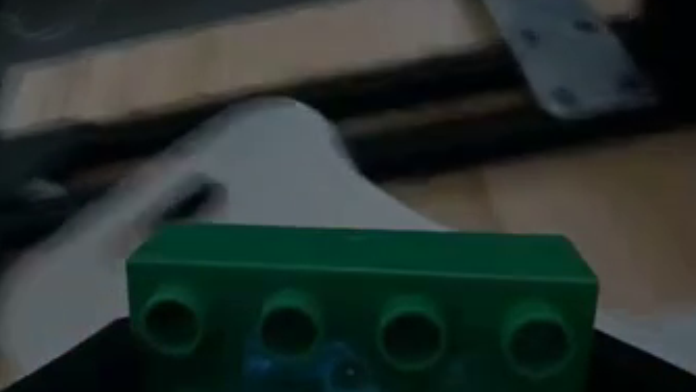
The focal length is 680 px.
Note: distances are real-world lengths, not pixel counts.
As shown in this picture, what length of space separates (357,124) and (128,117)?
0.136 meters

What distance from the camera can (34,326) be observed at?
0.685 feet

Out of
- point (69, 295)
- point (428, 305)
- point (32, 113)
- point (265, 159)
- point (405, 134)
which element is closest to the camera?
point (428, 305)

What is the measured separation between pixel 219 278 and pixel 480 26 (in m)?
0.349

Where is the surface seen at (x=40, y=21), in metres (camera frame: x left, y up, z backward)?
(1.062, 0.601, -2.297)

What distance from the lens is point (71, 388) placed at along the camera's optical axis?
0.251 ft

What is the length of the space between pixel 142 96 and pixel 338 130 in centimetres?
14.3

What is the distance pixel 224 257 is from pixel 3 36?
2.543 m

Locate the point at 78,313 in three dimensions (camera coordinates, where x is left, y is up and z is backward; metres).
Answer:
(0.091, -0.040, -0.220)

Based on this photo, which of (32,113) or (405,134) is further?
(32,113)

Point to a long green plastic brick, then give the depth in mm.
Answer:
(361, 355), 86 mm

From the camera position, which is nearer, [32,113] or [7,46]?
[32,113]

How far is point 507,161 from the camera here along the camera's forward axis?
0.333 metres

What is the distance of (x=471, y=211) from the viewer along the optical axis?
1.029 ft

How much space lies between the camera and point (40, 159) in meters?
0.356

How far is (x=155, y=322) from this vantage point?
8.7 centimetres

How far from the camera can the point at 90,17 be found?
227.6cm

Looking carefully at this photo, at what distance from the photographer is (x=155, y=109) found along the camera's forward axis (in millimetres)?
406
